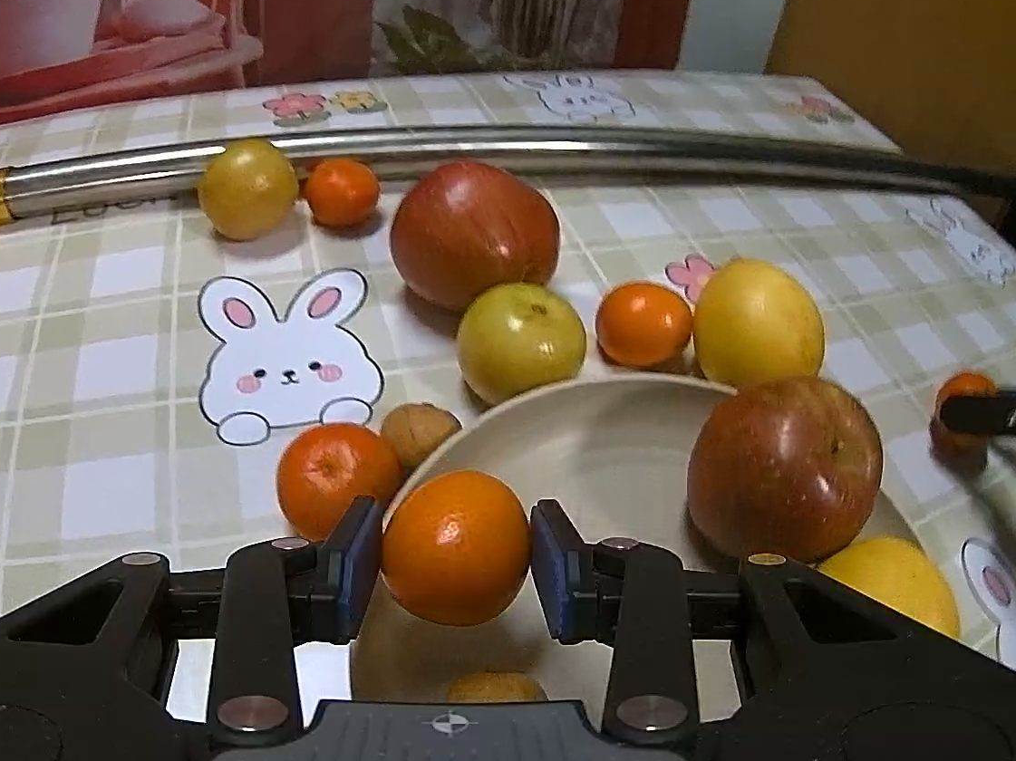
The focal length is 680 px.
The estimated depth of the apple at <517, 339> from the camera is 0.234m.
The width across the apple at <517, 339> works out to 0.046m.
The real-world distance between the yellow-green fruit at <250, 183> and the tangerine at <643, 322> is approximately 0.181m.
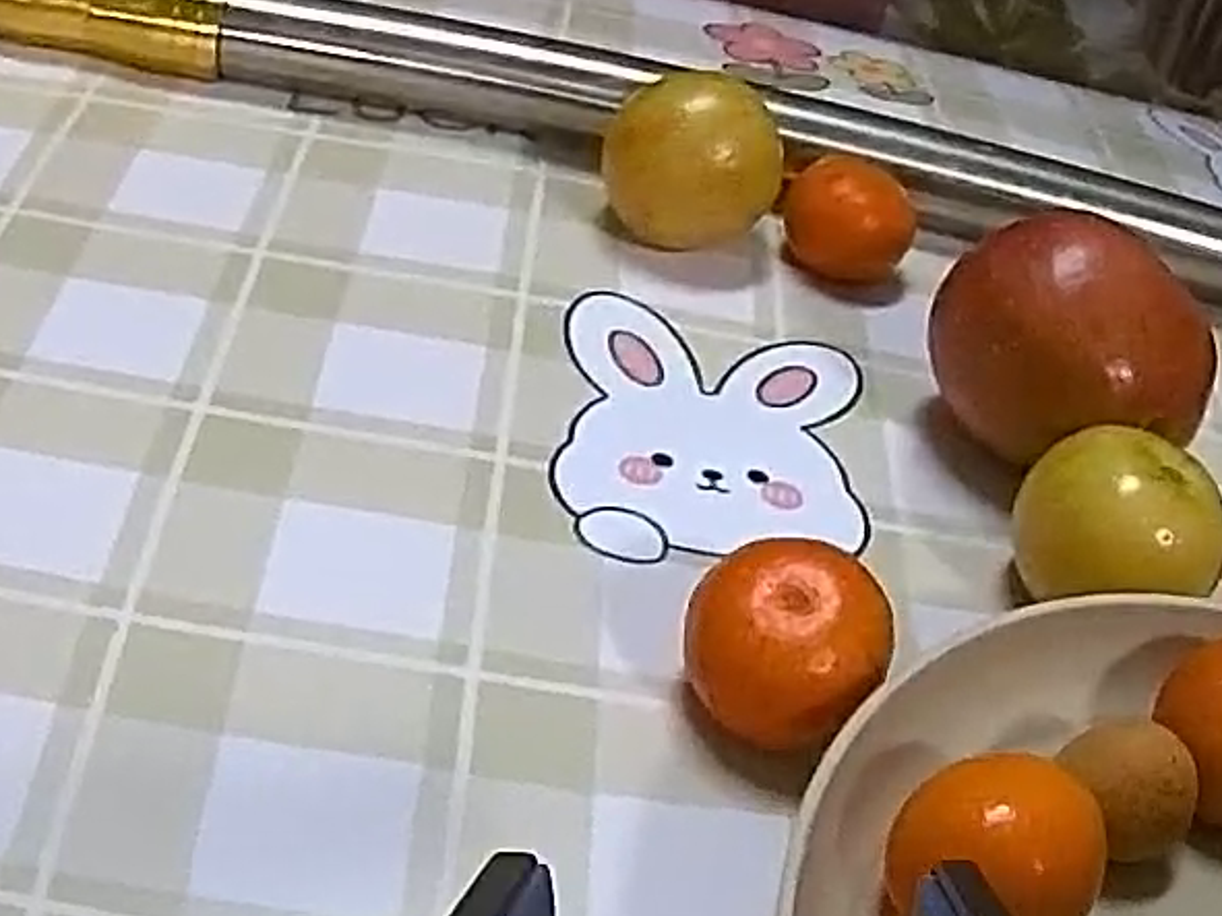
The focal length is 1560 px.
The estimated depth of the tangerine at <1001, 811> from the camera is 0.245m.
The width across the orange at <782, 625> works out to 0.036m.
The real-world distance between the orange at <782, 625> and the tangerine at <1001, 811> is approximately 0.054m.
